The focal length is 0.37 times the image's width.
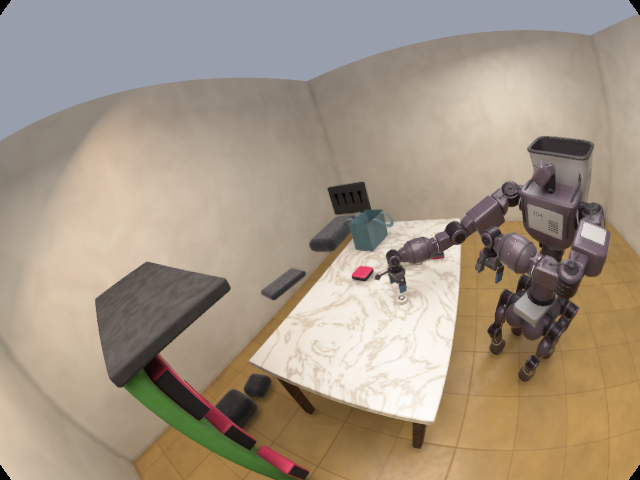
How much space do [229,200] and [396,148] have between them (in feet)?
7.933

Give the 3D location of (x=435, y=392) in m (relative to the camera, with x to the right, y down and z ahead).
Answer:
(0.434, 0.572, 0.681)

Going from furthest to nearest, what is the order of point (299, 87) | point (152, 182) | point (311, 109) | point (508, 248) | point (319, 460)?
point (311, 109)
point (299, 87)
point (152, 182)
point (319, 460)
point (508, 248)

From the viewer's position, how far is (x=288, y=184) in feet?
9.442

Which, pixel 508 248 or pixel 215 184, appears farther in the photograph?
pixel 215 184

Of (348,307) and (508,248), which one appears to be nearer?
(508,248)

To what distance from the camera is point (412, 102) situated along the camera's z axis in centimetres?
267.5

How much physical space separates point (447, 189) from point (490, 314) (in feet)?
6.650

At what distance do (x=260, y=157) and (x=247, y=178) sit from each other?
331 mm

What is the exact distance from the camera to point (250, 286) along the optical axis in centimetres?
235.3

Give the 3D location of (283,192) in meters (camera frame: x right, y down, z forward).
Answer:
(-0.444, -0.577, 2.802)

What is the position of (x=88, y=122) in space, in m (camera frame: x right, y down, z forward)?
(-1.724, -0.875, 0.980)

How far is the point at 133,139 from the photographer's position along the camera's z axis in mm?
1333

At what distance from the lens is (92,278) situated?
1.096m

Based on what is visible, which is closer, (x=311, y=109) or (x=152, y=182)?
(x=152, y=182)

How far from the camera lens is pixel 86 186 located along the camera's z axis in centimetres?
105.3

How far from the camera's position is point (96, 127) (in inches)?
41.24

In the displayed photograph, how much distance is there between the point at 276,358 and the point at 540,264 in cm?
121.0

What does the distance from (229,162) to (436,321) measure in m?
2.202

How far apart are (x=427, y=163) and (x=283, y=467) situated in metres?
3.559

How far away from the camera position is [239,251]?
2.257 m

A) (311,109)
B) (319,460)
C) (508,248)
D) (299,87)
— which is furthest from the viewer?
(311,109)

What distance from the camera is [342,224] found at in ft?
7.107
